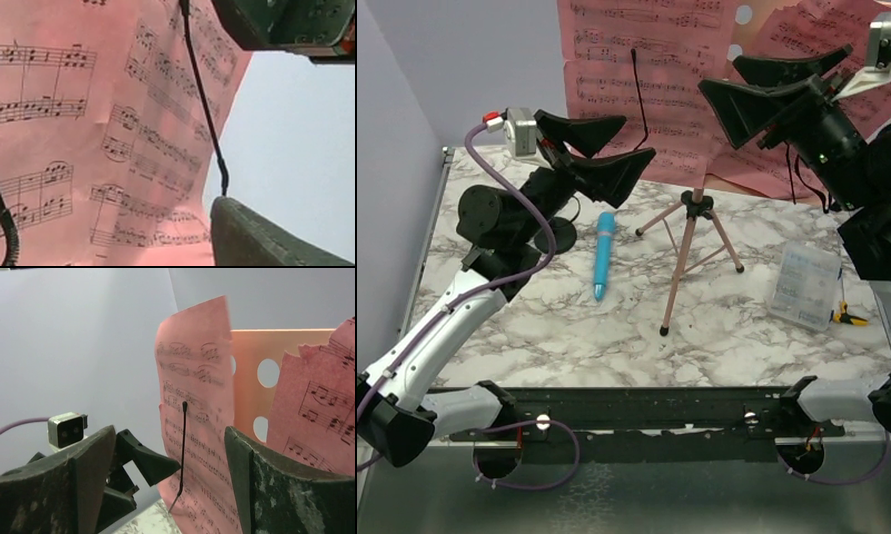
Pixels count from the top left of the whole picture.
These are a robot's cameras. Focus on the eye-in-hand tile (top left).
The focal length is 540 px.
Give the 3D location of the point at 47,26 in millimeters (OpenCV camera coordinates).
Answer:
(-56, -46, 227)

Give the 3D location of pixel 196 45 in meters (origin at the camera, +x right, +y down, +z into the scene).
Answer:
(0.011, -0.056, 0.354)

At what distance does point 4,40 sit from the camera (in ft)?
0.66

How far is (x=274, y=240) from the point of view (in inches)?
4.42

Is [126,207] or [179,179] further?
[179,179]

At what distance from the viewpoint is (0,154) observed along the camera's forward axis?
0.665ft

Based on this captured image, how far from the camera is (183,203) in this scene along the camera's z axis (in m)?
0.40

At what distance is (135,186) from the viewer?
316 millimetres

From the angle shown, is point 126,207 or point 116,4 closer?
point 116,4

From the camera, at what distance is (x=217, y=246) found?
147mm

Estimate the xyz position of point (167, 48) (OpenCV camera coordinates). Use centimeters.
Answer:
(-0.7, -5.0, 32.0)

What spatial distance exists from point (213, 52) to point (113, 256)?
0.517 feet

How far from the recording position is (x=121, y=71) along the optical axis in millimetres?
273

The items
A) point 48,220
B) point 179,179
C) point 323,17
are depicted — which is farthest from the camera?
point 179,179

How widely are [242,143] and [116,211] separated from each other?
49.1 centimetres

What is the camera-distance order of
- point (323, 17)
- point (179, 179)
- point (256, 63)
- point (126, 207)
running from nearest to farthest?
point (323, 17) < point (126, 207) < point (179, 179) < point (256, 63)

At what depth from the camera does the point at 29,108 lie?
221 mm

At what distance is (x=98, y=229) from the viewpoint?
26.6 centimetres

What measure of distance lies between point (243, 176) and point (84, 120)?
523mm

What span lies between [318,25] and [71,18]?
114 mm

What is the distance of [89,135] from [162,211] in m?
0.12

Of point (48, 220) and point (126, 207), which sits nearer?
point (48, 220)

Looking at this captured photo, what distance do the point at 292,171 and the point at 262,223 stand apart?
2.072ft
